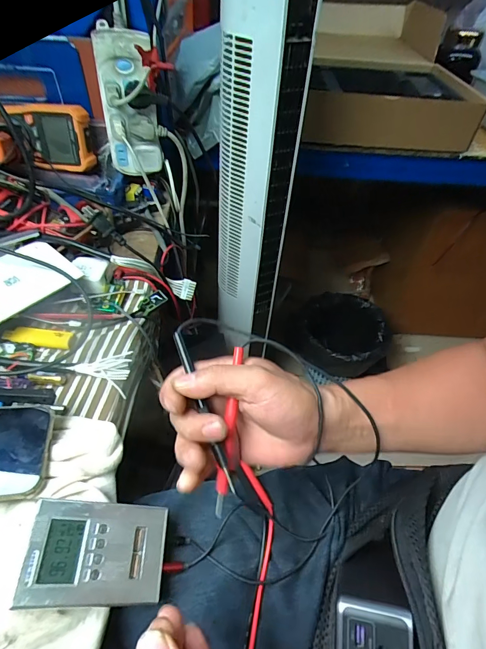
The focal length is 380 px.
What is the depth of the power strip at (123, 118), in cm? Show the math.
Opposite edges: (119, 28), (136, 176)
Actual size ≈ 19.9 cm
Size in the image = √((136 − 119)² + (176 − 28)²) = 149 px
Distance = focal length × actual size / size in the image = 380 × 19.9 / 149 = 50.8 cm
